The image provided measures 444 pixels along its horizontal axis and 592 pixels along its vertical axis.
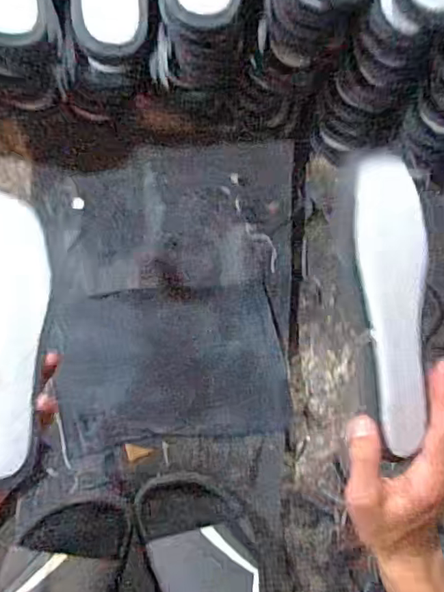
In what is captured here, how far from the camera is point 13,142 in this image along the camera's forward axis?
589mm

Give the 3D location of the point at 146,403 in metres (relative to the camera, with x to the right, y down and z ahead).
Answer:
(-0.083, 0.120, 0.574)

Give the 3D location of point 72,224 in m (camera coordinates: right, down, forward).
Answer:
(-0.163, -0.076, 0.582)

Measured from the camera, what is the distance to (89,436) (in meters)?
0.554

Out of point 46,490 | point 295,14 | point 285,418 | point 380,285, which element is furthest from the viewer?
point 285,418

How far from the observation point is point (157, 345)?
583mm

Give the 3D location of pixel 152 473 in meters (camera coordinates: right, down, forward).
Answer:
(-0.075, 0.194, 0.560)

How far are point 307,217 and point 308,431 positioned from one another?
24.9 centimetres

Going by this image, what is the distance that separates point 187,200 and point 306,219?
14.1cm

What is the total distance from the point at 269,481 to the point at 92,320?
26.3 centimetres

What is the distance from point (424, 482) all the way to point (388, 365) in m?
0.085

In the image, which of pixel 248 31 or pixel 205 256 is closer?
pixel 248 31

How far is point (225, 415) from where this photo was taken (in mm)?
577

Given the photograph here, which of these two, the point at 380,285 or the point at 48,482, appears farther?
the point at 48,482

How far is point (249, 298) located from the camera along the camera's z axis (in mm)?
595

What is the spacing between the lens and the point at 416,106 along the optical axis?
21.34 inches

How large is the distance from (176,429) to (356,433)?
25.0 cm

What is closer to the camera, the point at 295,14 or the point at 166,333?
the point at 295,14

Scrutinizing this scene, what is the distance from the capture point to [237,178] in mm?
609

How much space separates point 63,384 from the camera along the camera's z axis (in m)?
0.554

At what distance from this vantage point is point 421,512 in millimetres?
363

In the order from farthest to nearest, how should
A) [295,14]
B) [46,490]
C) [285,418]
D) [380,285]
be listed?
[285,418]
[46,490]
[295,14]
[380,285]

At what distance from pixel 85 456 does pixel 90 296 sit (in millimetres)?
171
